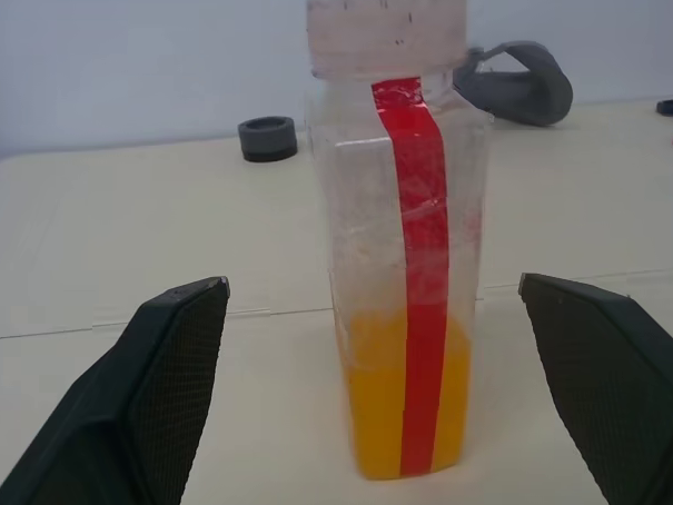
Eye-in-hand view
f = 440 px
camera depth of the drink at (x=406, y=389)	14.4 cm
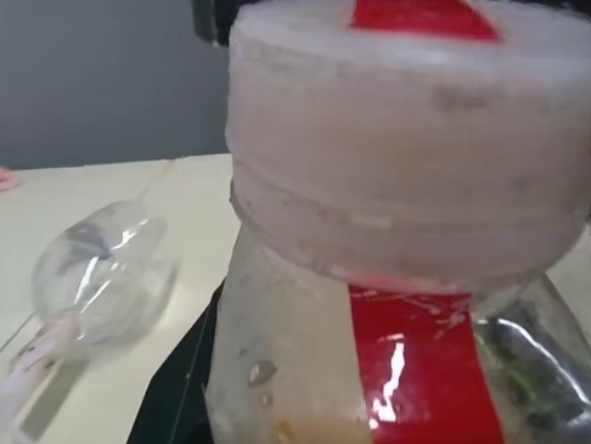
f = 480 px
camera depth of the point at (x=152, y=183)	55.7 cm
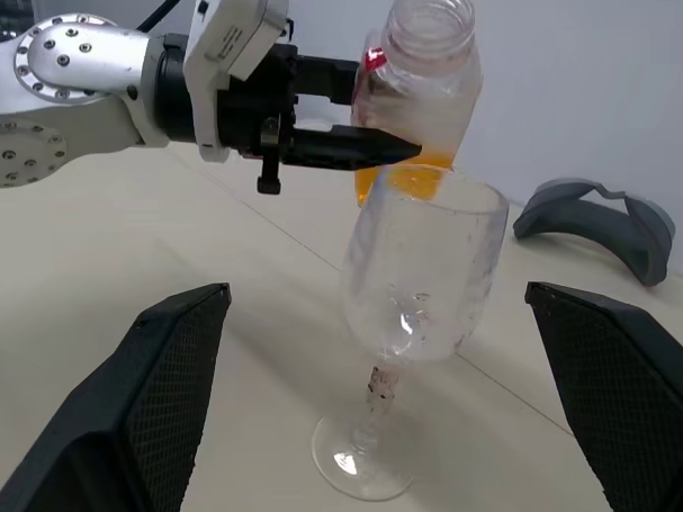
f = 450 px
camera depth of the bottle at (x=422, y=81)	22.3 cm
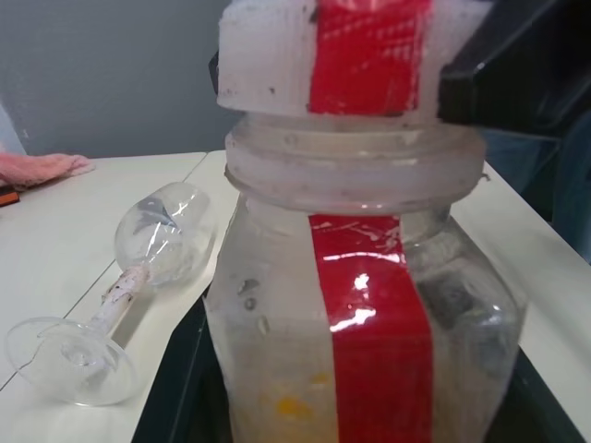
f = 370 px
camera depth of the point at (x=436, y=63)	5.6 cm
